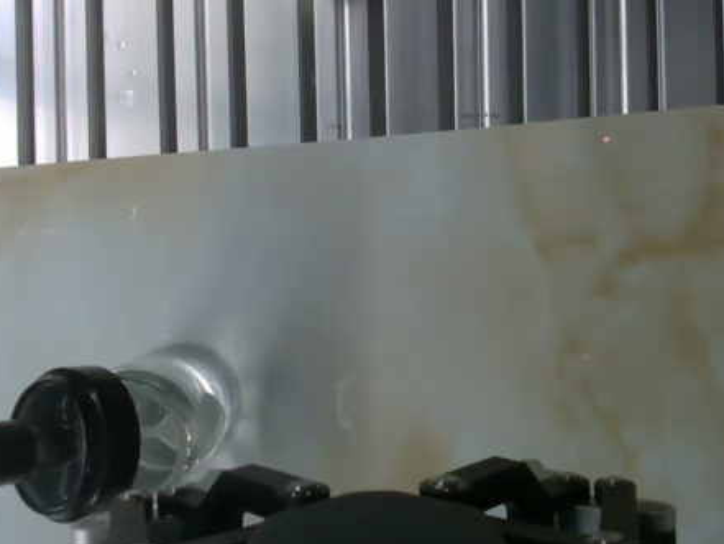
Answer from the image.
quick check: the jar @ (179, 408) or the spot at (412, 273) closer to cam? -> the jar @ (179, 408)
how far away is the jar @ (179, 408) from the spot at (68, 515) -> around 6.2 cm
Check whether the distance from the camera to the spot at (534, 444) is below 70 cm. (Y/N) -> Y
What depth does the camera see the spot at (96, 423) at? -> around 31.1 cm
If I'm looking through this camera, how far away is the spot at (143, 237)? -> around 42.9 cm
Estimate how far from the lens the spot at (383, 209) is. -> around 42.7 cm
